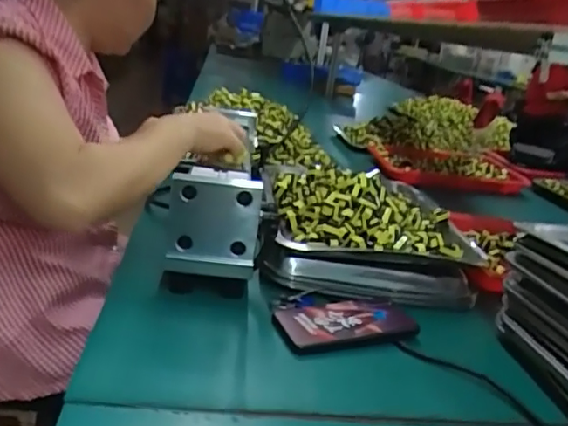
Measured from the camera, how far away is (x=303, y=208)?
79.5 cm

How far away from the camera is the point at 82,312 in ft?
2.772

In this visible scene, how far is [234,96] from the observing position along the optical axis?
65.80 inches

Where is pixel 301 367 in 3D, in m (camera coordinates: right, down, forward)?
(0.017, 0.153, 0.558)

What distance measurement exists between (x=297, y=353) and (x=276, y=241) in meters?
0.151

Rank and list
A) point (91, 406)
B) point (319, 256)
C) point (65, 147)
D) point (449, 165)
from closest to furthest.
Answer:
point (91, 406)
point (65, 147)
point (319, 256)
point (449, 165)

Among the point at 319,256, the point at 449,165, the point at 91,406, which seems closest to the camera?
the point at 91,406

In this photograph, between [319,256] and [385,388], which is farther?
[319,256]

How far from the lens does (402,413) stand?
1.674ft

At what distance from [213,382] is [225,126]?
39.6 centimetres

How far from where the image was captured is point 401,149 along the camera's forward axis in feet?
5.068

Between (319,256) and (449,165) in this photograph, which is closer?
(319,256)

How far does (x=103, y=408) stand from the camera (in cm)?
46.0

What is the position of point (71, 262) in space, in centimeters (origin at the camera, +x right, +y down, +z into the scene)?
(-31.6, 7.3, 83.4)

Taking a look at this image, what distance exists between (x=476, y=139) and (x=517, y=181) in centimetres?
45.3

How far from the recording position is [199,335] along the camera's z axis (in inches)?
23.53

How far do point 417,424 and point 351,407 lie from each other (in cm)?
5.9

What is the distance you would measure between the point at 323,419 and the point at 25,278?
50.2 cm

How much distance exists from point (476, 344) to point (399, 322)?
101 mm

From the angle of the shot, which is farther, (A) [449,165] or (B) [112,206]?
(A) [449,165]

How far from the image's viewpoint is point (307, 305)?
2.146 ft

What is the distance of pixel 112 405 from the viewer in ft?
1.514

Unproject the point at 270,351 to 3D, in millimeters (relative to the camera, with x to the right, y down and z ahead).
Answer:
(-13, 141, 573)
